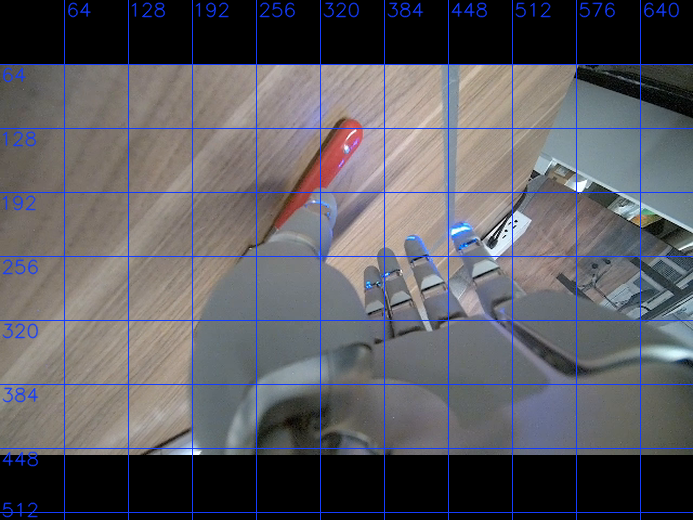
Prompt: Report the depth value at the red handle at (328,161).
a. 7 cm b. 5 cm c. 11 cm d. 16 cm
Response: d

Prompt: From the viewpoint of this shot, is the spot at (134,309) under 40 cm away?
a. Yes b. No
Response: a

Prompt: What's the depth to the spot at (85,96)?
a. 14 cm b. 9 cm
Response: b

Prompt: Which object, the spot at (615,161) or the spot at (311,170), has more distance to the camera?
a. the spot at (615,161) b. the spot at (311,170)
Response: a

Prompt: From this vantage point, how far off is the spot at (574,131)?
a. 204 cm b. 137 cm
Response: b

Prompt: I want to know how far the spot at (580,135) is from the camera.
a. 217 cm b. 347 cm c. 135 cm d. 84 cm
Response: c

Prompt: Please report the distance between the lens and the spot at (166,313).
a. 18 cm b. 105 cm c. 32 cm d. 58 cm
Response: a

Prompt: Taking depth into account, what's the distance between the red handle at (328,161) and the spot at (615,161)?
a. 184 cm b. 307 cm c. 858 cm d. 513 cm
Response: a

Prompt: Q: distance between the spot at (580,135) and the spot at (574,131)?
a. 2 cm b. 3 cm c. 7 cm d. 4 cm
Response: d

